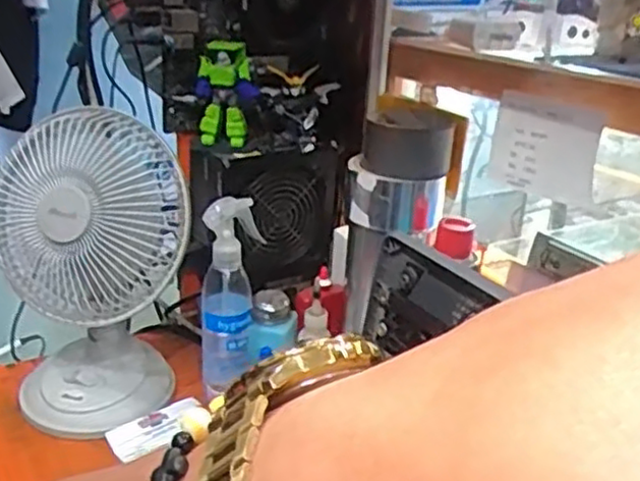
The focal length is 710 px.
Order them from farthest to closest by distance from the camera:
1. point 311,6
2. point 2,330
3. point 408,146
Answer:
point 2,330
point 311,6
point 408,146

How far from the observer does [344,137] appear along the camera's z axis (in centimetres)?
79.1

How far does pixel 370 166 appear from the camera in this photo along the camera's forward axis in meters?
0.692

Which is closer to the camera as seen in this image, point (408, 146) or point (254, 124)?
point (408, 146)

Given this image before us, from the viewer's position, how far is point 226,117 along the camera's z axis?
74.5 cm

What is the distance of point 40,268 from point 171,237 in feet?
0.455

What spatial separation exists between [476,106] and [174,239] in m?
0.322

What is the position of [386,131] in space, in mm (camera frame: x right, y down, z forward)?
(61, -100, 660)

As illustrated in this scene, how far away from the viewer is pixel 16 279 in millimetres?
712

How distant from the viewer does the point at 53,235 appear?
65.2 cm

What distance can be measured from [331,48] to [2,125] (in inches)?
25.85

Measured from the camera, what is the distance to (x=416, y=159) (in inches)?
26.15

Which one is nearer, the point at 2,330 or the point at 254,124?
the point at 254,124

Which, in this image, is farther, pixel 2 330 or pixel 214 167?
pixel 2 330

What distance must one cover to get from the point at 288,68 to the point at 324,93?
0.065 meters

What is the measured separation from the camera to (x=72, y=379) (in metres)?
0.722

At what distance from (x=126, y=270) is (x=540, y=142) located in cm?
38.8

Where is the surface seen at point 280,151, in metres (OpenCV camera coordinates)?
(-0.043, -0.097, 0.777)

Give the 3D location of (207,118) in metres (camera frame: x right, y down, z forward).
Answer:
(-0.119, -0.128, 0.747)

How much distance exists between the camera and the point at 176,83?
0.750 m

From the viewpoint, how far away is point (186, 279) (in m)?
0.841

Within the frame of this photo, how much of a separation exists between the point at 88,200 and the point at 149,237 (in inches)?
2.60

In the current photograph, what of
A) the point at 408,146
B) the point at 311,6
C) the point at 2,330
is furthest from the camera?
the point at 2,330
